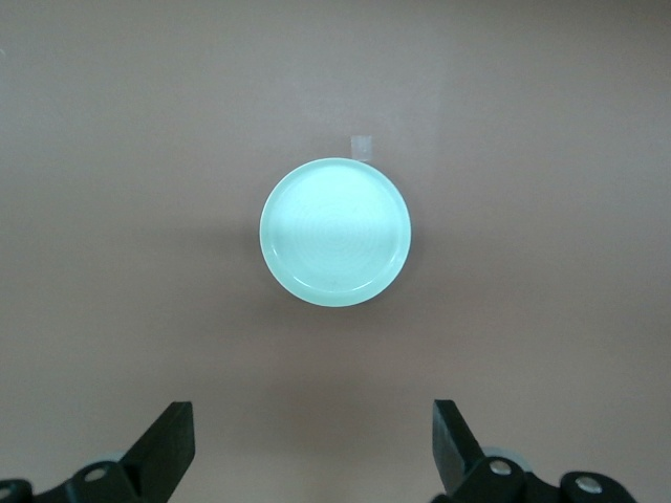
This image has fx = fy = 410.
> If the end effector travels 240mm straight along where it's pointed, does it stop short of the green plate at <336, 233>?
yes
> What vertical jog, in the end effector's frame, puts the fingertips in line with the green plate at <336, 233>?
60mm up
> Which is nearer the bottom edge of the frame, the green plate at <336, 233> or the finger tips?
the finger tips
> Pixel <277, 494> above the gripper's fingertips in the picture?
no
